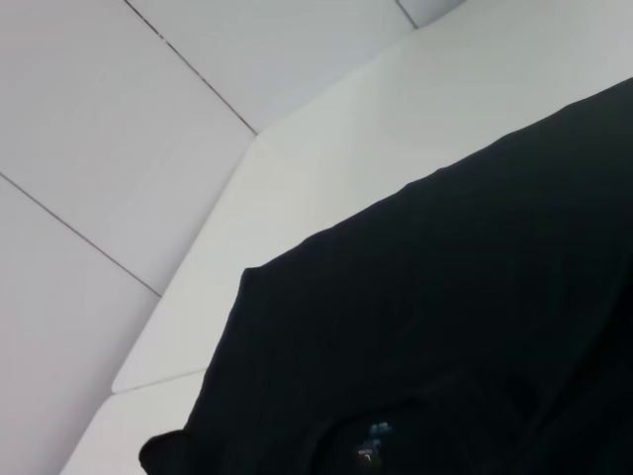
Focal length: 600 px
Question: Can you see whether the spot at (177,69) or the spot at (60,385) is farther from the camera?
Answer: My answer is the spot at (177,69).

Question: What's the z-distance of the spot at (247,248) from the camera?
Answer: Approximately 821 millimeters.

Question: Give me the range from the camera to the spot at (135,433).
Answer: The camera is 684 millimeters from the spot at (135,433).

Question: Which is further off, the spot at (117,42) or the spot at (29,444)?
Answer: The spot at (117,42) is further away.

